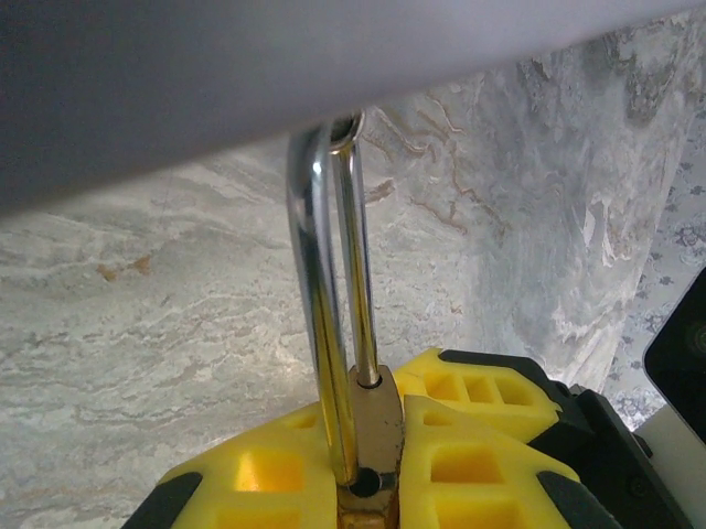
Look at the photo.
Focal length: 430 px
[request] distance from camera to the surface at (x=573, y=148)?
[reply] Roughly 261 millimeters
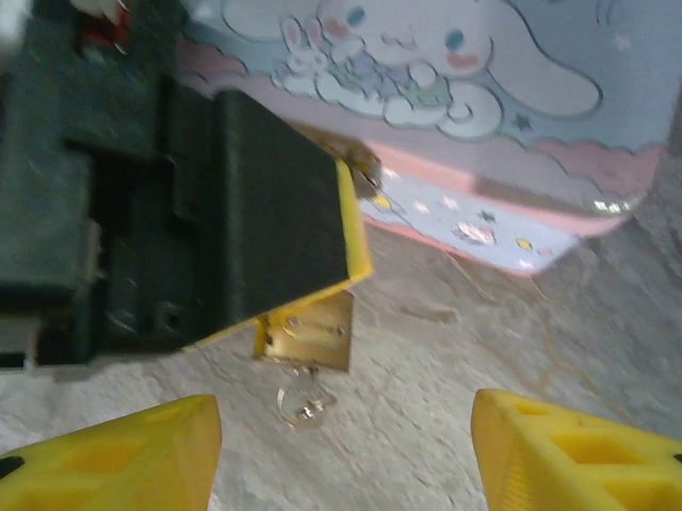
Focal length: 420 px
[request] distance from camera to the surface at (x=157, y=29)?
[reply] Roughly 73 millimeters
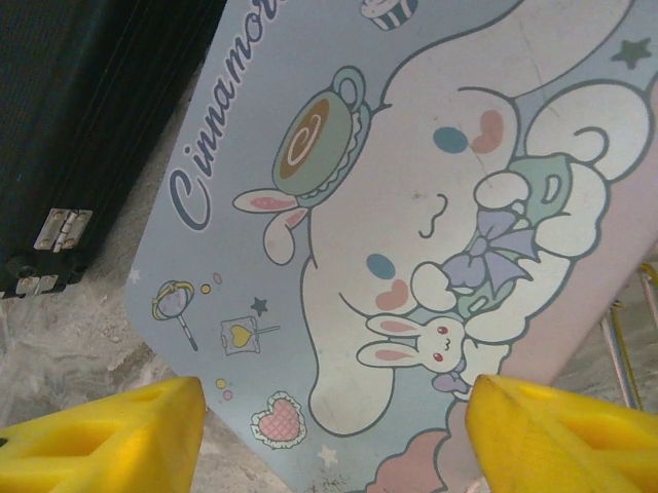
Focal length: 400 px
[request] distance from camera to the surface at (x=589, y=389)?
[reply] Roughly 145 millimeters
